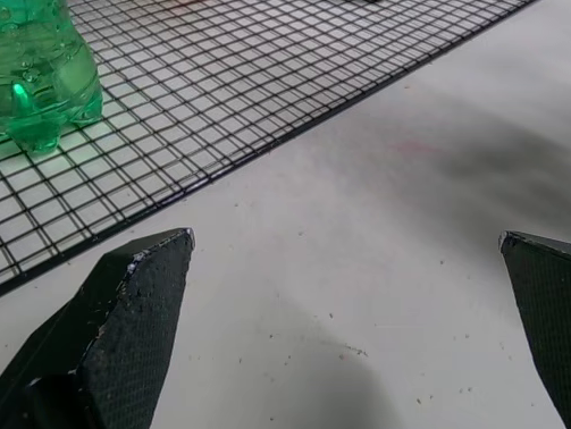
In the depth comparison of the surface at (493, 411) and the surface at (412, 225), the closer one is the surface at (493, 411).
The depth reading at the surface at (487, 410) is 12 centimetres.
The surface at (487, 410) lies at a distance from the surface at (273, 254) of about 8 centimetres.
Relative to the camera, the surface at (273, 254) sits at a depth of 16 centimetres.
